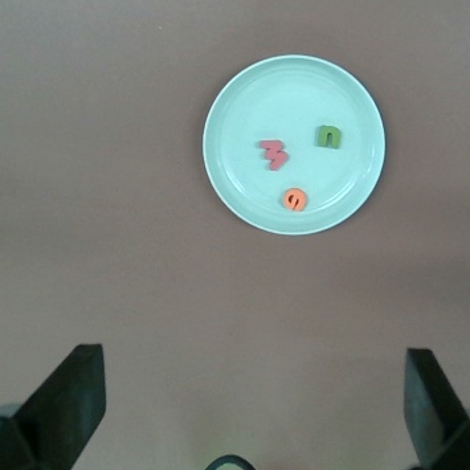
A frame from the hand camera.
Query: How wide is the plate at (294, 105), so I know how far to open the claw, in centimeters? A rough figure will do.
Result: That'd be about 20 centimeters.
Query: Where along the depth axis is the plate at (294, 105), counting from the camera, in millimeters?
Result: The plate at (294, 105) sits about 569 millimeters away.
